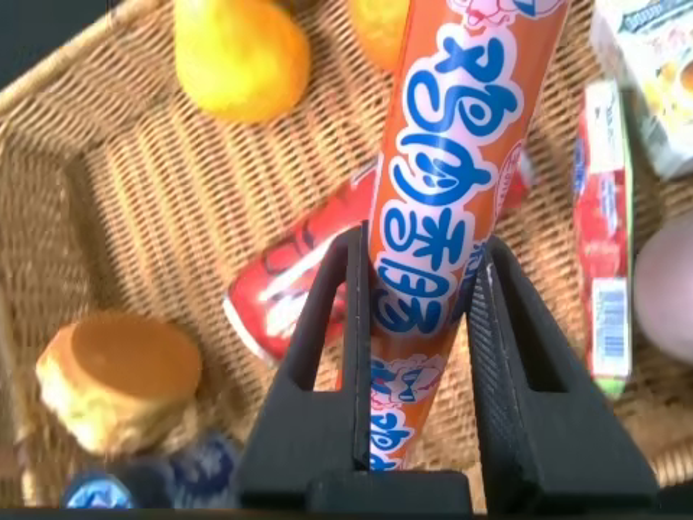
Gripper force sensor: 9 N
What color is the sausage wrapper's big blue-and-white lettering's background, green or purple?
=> Orange
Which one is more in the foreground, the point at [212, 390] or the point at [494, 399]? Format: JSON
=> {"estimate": "point at [494, 399]"}
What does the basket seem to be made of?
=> Woven wicker
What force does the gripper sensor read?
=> The gripper force sensor reads 9 N.
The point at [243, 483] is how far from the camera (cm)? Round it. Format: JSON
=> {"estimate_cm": 7}
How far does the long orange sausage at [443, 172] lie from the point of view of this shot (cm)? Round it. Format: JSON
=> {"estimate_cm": 10}
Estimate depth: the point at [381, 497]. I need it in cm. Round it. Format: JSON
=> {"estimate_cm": 6}
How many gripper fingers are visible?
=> Two fingers
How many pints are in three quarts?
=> There are six pints in three quarts.
